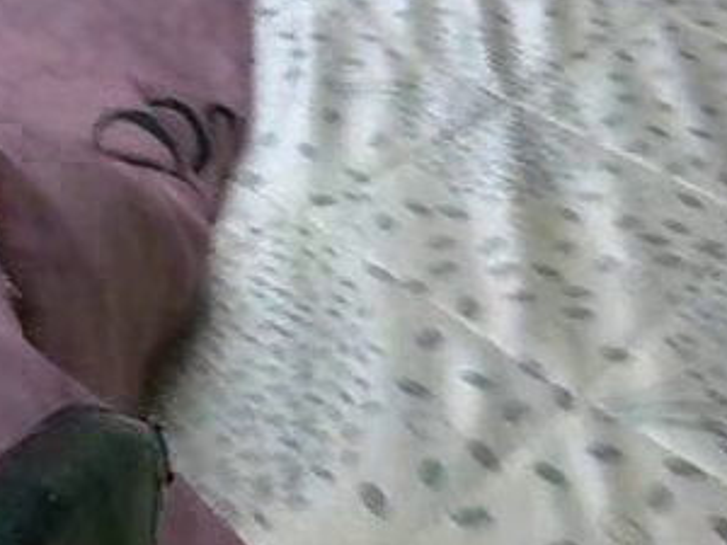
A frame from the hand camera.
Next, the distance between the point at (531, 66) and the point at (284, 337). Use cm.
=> ~16.9 centimetres
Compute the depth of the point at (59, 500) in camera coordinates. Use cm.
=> Somewhere near 7.6 centimetres.
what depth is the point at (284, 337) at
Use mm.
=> 252 millimetres.
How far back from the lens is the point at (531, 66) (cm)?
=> I'd say 36.8 centimetres.
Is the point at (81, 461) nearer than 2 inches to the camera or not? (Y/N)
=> N.
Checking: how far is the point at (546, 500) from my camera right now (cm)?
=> I'd estimate 21.9 centimetres.
